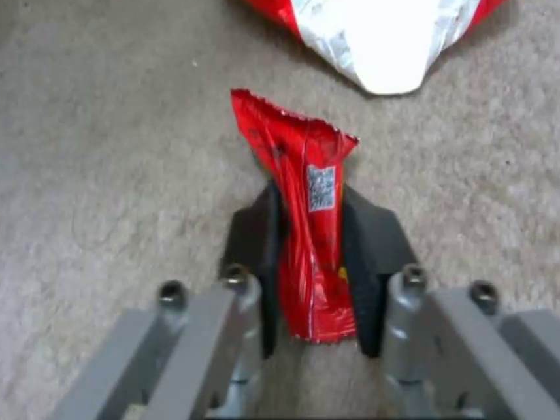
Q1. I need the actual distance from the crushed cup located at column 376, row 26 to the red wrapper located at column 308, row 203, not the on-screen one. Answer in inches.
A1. ~3.2 in

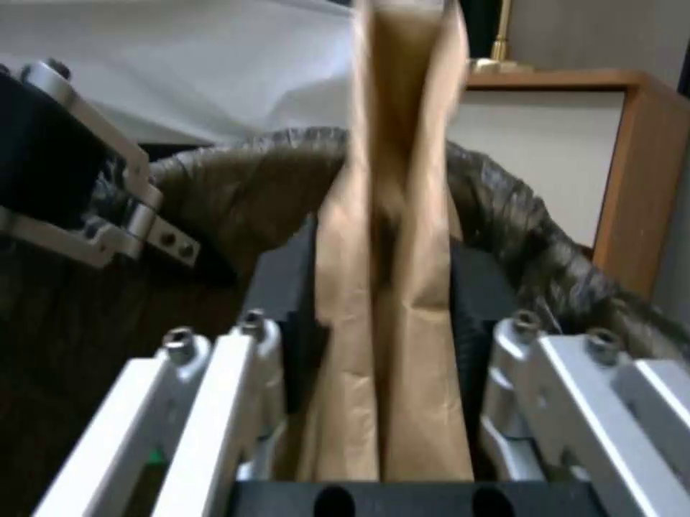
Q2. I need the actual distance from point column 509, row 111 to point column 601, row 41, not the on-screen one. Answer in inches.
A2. ~13.6 in

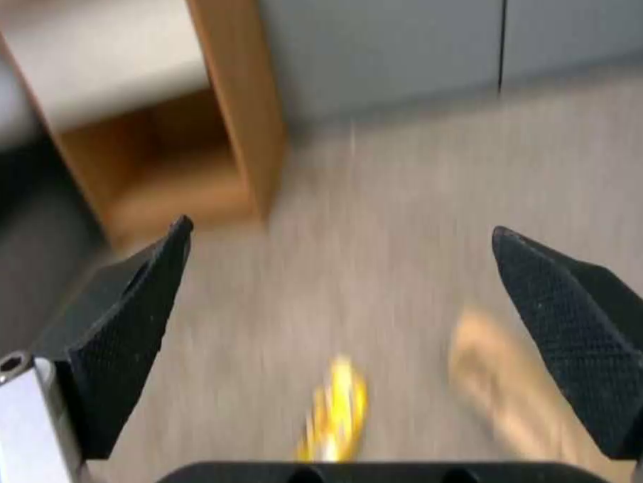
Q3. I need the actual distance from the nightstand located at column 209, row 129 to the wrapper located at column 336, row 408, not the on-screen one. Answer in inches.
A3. ~28.9 in

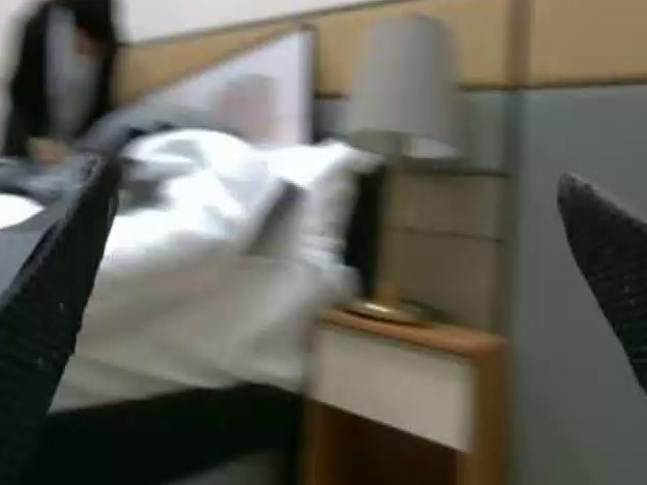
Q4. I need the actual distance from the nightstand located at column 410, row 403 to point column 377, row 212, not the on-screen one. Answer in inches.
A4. ~19.9 in

